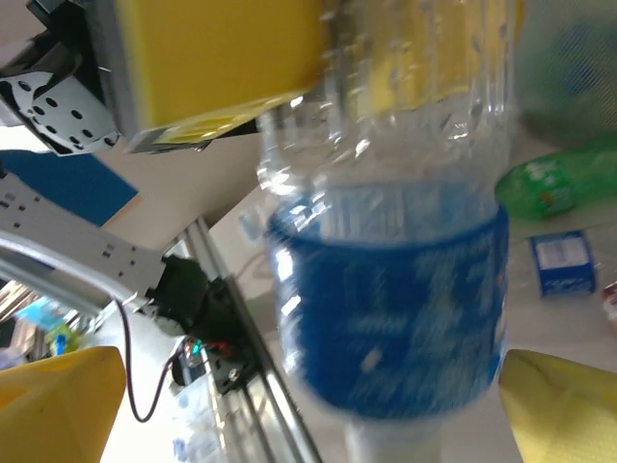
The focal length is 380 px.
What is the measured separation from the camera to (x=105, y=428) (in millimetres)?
88

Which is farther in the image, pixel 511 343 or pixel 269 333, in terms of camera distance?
pixel 269 333

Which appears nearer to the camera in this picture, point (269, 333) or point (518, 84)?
point (518, 84)

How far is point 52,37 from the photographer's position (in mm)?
226

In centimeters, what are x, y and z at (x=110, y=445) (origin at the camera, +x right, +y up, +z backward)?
(-28.5, -31.0, -54.4)

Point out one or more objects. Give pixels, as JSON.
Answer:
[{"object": "clear bottle", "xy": [386, 289]}]

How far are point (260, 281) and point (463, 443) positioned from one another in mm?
349

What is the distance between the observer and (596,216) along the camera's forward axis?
373 millimetres

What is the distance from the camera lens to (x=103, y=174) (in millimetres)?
676

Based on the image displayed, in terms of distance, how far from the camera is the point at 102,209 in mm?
702

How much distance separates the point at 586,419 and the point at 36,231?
455mm

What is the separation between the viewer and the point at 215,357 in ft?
1.734

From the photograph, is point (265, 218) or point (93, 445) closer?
point (93, 445)

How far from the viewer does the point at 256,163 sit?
801mm

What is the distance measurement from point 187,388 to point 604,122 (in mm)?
600

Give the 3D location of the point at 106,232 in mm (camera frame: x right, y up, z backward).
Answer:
(-228, -2, -430)

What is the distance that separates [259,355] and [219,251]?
250 millimetres

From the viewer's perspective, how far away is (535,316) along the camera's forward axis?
35.3cm
